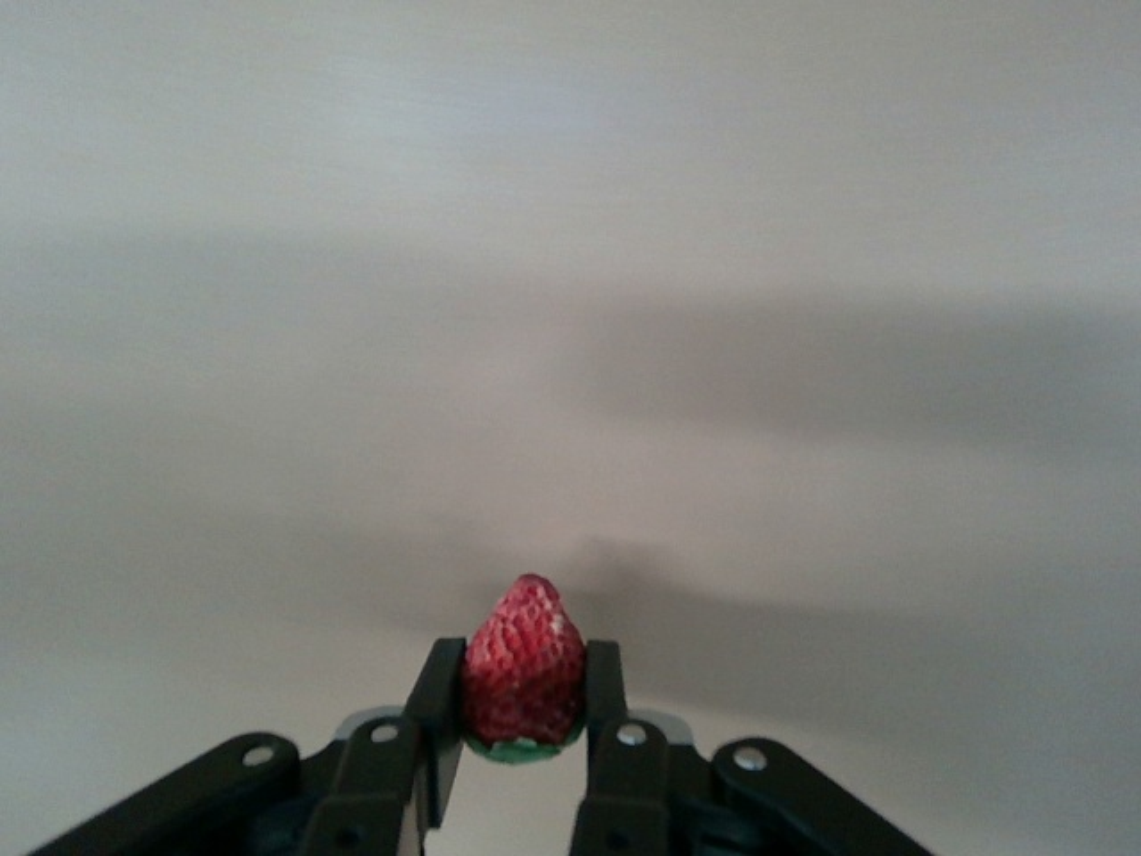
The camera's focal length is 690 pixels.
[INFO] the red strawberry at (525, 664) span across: 2.4 centimetres
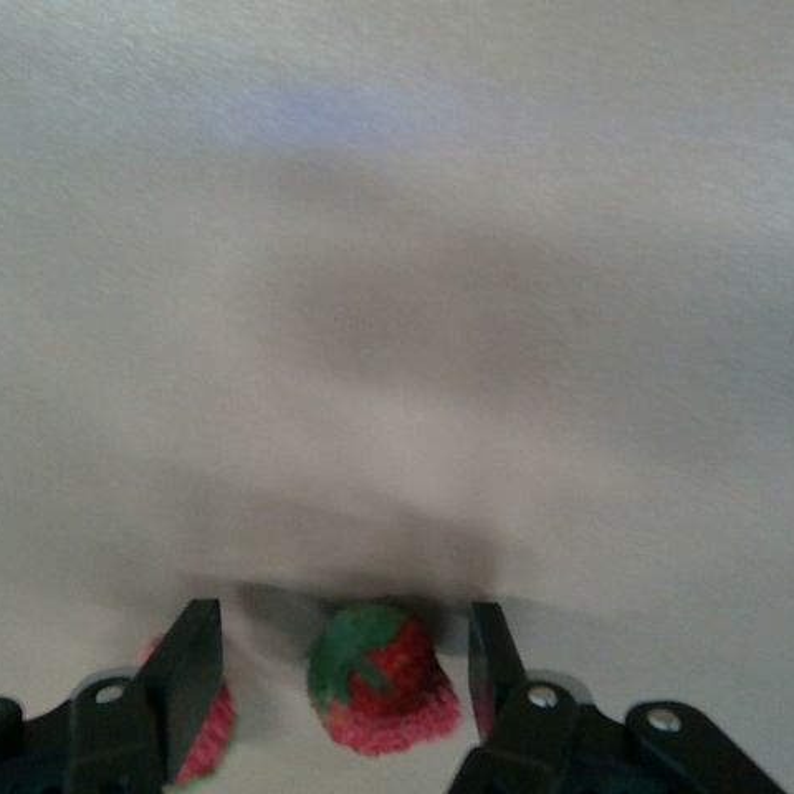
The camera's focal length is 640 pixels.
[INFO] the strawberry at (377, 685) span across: 2.9 centimetres
